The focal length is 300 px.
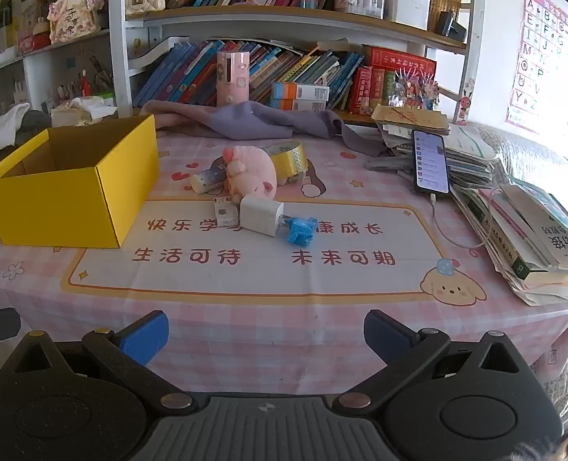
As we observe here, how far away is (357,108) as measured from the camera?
813mm

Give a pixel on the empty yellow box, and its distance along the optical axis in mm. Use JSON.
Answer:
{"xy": [72, 202], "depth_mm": 302}

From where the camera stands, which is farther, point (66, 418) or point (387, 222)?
point (387, 222)

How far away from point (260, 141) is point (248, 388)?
522 millimetres

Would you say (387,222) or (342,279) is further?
(387,222)

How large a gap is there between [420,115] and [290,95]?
33.2 centimetres

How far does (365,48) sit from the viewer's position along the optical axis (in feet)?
2.490

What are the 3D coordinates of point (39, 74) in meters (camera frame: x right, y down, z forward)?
(-0.837, -0.562, 0.687)

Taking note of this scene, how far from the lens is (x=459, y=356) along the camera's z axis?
74 mm

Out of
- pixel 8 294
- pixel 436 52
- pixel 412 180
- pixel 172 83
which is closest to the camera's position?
pixel 8 294

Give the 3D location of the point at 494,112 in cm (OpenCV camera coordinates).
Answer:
(88.5, -49.7, 97.3)

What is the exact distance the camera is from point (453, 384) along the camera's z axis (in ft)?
0.184

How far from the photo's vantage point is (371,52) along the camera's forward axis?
73.0 centimetres

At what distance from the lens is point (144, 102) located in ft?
2.531

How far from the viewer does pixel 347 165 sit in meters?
0.606

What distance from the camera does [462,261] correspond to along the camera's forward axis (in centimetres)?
38.7

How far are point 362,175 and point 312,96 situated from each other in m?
0.303

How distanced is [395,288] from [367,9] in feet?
2.127
